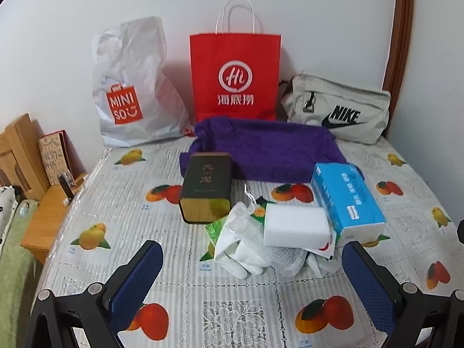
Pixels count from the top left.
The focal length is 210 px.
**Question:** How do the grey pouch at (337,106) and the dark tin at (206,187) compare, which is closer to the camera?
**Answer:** the dark tin

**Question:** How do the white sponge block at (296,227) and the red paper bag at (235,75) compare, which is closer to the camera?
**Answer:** the white sponge block

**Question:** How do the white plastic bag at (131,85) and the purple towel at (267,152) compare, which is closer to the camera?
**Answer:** the white plastic bag

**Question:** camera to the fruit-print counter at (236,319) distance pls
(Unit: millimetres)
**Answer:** 229 mm

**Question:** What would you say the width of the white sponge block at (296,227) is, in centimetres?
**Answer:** 5.5 cm

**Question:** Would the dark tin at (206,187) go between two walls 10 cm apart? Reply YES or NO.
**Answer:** YES

